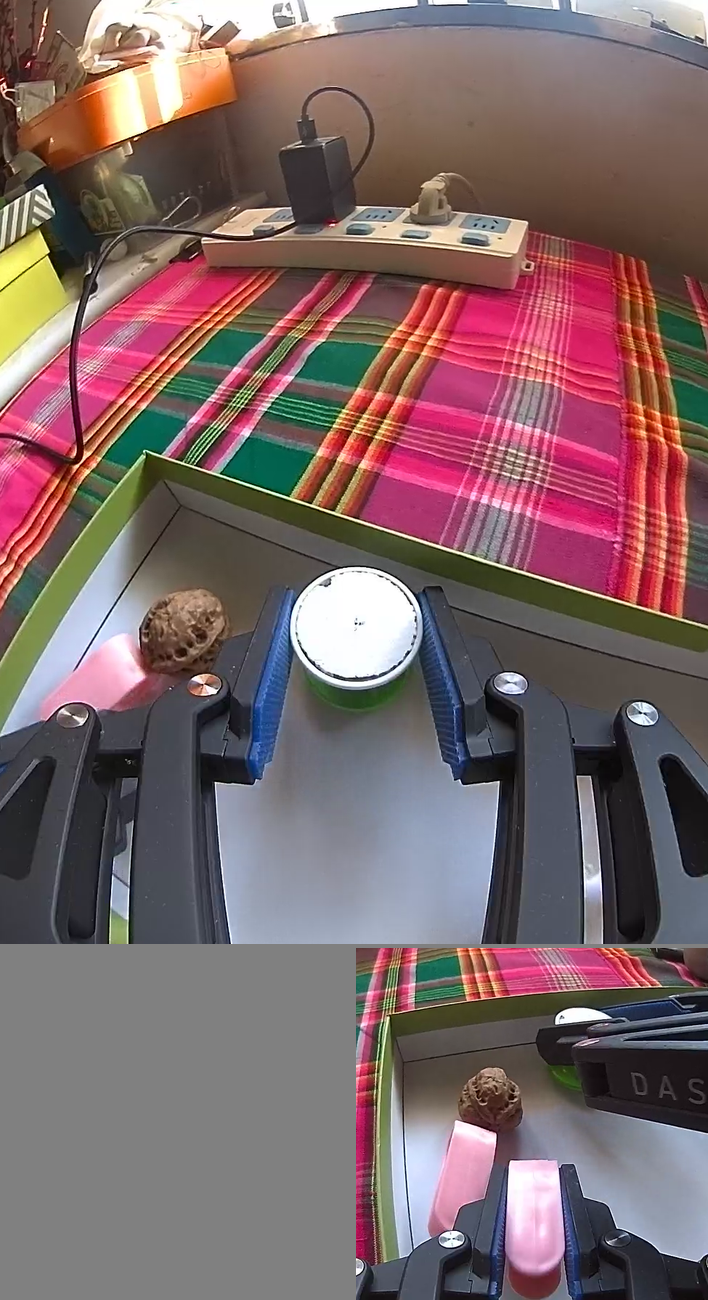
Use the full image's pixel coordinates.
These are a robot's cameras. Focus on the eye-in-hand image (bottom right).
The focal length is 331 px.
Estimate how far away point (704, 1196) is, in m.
0.137
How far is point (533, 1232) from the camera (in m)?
0.094
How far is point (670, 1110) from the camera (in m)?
0.065
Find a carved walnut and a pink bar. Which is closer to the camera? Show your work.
Carved walnut: at (489, 1098), depth ≈ 13.5 cm
Pink bar: at (461, 1178), depth ≈ 11.1 cm
Depths: 11.1 < 13.5
Answer: pink bar
